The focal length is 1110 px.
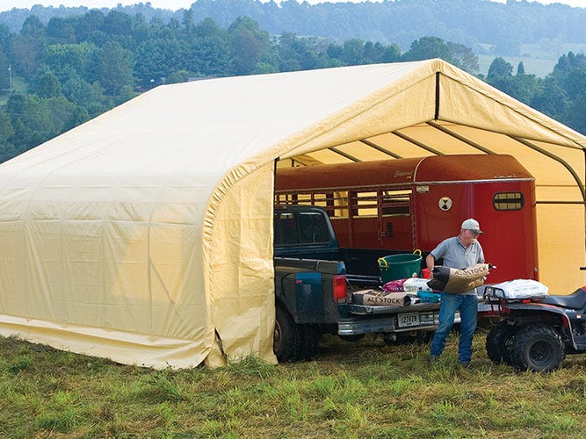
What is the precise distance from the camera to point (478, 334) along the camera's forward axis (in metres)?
14.1

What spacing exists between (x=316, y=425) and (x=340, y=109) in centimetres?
473

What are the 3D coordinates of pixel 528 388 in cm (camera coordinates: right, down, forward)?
(217, 156, 1020)

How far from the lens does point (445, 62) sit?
13.6 m

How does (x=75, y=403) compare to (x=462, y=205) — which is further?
(x=462, y=205)

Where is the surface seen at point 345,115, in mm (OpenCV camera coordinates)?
(607, -1199, 12816)

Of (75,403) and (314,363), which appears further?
(314,363)

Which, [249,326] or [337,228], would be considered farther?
[337,228]

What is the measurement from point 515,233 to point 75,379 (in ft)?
19.7

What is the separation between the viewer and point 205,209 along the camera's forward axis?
38.8 ft

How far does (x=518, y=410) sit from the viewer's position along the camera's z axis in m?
9.35

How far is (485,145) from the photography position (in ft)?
52.6

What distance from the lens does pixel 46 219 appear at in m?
14.3

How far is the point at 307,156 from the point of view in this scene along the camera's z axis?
63.4 ft

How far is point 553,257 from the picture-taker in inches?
646

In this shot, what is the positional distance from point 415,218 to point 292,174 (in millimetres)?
3405

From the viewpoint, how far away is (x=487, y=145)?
16004mm

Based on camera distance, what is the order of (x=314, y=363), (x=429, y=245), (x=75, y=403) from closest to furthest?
(x=75, y=403), (x=314, y=363), (x=429, y=245)

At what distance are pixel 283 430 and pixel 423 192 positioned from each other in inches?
248

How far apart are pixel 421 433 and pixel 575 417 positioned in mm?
1362

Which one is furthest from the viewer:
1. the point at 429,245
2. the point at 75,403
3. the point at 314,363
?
the point at 429,245

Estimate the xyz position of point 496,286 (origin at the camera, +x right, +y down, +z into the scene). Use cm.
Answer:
(210, 69, 1144)

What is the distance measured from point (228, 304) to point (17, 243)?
423 cm
